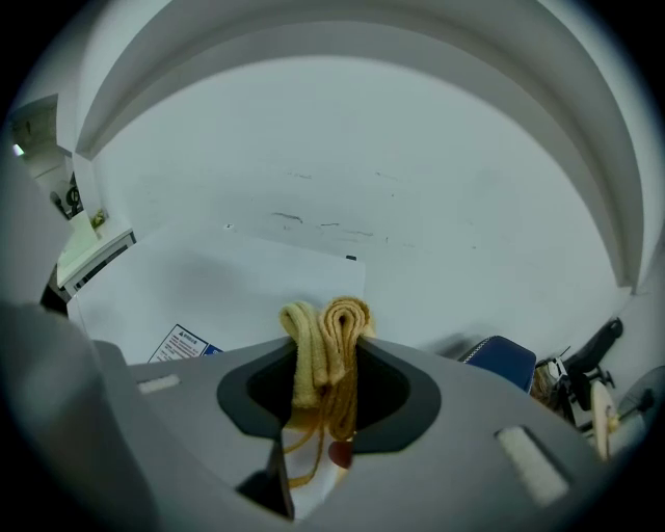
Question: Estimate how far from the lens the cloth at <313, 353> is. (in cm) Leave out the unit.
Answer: 8.8

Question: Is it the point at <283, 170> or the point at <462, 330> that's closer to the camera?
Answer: point at <283, 170>

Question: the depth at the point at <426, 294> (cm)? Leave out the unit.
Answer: 41.1

